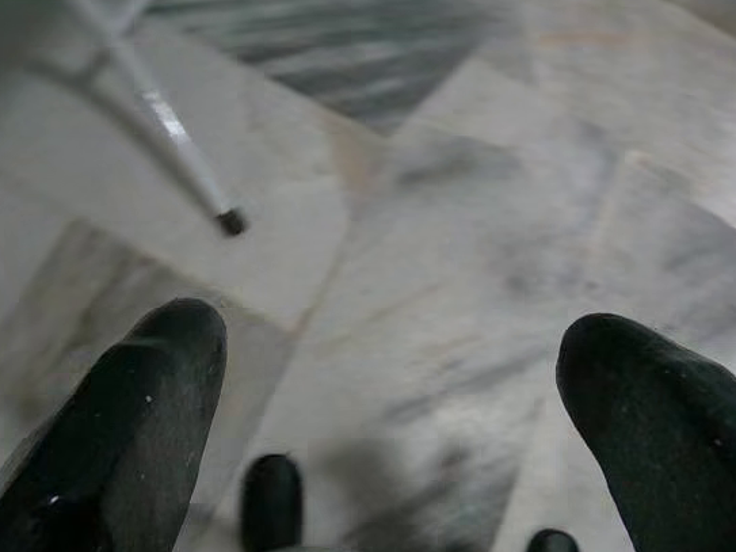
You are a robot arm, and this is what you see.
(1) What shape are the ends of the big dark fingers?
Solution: Rounded
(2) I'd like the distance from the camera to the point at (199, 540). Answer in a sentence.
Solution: The image puts the point at (199, 540) at a depth of 59.6 cm.
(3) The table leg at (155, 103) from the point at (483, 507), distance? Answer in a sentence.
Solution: Going straight from the table leg at (155, 103) to the point at (483, 507) covers 62.1 cm.
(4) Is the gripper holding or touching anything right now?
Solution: No, the gripper's fingers are open and nothing is between them.
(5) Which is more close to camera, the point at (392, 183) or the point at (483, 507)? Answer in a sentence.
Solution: Out of the point at (392, 183) and the point at (483, 507), closest to the camera is the point at (483, 507).
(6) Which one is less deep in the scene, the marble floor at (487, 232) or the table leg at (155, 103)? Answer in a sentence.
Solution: Between the marble floor at (487, 232) and the table leg at (155, 103), the lens is nearest to the table leg.
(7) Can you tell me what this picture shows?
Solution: A gripper's dark fingers are spread open above a patterned stone floor, with a thin white pole ending in a dark tip at the upper left.
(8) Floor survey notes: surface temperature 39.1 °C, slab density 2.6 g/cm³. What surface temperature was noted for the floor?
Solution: 39.1 °C
